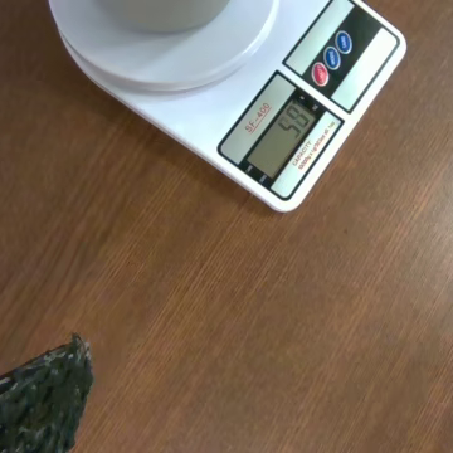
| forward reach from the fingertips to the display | 0.20 m |
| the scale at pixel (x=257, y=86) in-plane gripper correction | 0.02 m to the left; 0.04 m up |
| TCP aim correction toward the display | 0.01 m to the right; 0.02 m up |
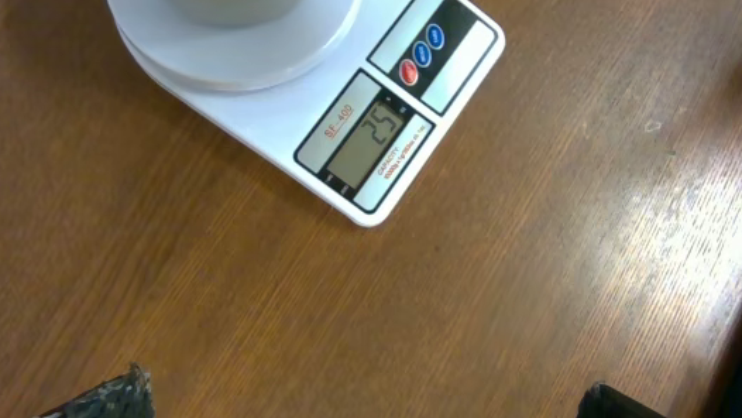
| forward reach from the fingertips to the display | 0.20 m |
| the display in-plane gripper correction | 0.01 m to the right; 0.02 m up |
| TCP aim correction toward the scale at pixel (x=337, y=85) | 0.02 m to the left; 0.04 m up |
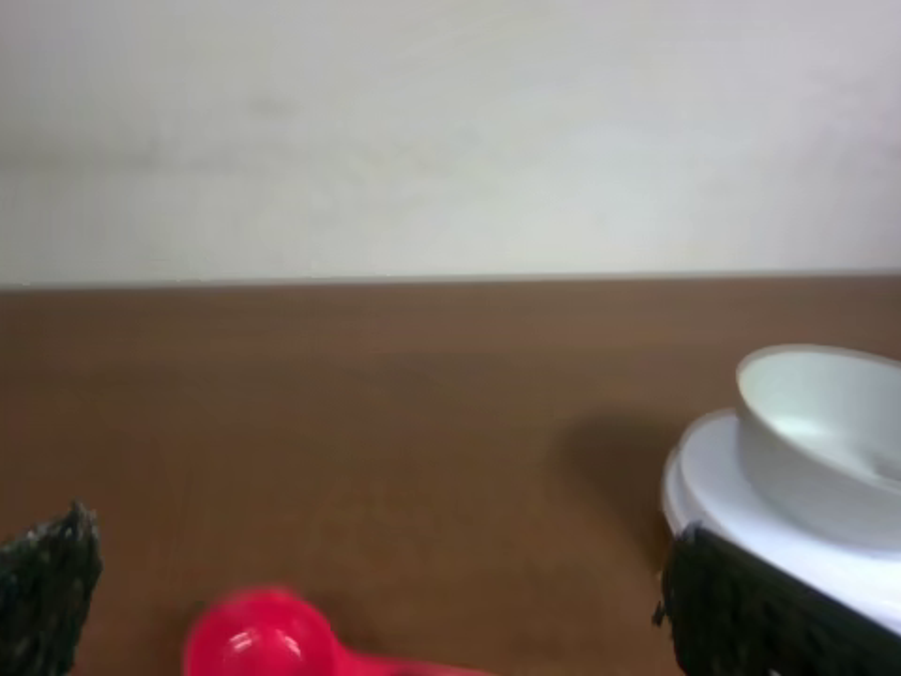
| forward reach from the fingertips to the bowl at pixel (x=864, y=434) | 0.21 m |
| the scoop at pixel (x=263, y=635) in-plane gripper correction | 0.05 m to the left; 0.16 m down |
